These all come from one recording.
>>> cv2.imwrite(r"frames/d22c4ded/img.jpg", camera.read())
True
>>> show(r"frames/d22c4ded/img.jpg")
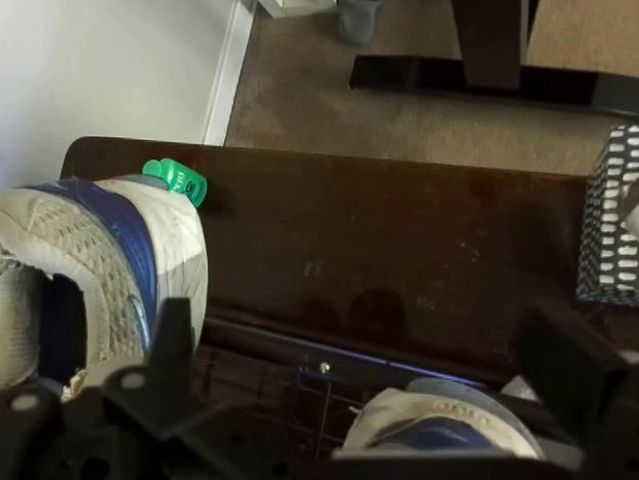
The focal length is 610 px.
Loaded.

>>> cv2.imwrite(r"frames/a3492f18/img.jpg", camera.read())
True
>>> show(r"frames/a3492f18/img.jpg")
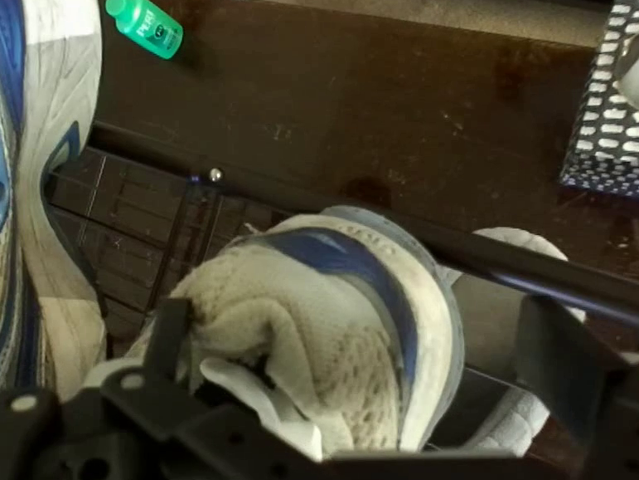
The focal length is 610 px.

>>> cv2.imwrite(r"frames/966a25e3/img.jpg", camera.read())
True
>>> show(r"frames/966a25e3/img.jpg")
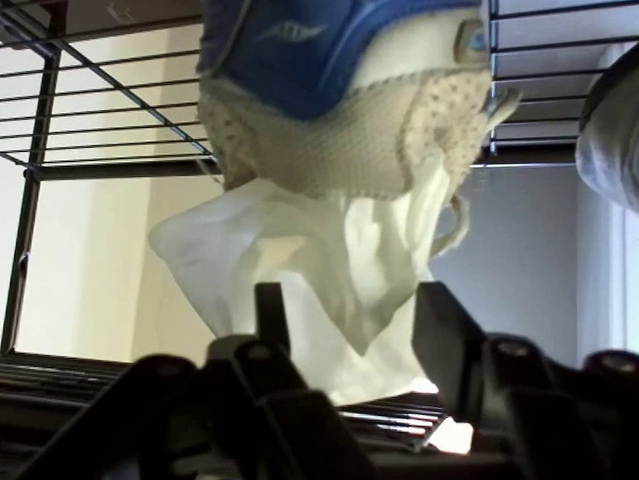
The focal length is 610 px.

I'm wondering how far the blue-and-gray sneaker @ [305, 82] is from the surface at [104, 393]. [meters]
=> 0.073 m
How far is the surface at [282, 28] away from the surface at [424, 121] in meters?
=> 0.036 m
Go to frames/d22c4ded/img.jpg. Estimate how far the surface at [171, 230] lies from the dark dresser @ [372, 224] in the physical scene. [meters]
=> 0.364 m
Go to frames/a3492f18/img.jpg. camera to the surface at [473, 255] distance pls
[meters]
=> 0.215 m
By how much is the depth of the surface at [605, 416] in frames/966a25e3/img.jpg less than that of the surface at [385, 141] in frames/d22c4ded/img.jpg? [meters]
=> 1.373 m
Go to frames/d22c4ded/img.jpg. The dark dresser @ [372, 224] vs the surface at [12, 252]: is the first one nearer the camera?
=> no
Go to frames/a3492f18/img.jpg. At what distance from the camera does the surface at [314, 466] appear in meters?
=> 0.086 m
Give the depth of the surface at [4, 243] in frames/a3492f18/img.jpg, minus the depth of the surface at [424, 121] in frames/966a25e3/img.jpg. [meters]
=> 0.079 m
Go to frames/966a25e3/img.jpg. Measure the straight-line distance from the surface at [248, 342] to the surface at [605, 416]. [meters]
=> 0.070 m
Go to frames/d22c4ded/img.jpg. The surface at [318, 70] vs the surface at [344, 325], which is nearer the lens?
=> the surface at [344, 325]
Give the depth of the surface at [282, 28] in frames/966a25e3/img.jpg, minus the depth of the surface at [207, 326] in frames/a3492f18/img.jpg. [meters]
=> -0.029 m
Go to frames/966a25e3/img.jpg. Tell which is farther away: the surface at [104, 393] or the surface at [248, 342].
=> the surface at [248, 342]
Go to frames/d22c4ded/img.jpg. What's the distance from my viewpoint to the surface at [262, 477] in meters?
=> 0.082 m
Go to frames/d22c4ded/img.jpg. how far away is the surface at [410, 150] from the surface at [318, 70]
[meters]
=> 0.325 m
